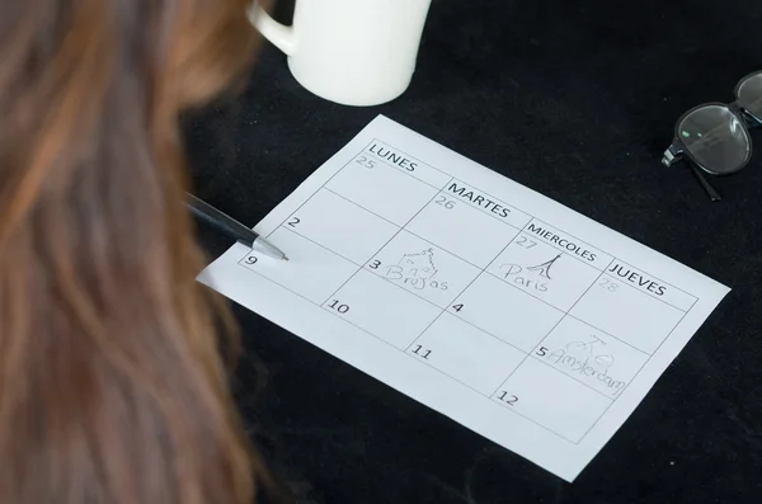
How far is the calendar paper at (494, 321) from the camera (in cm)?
154.1
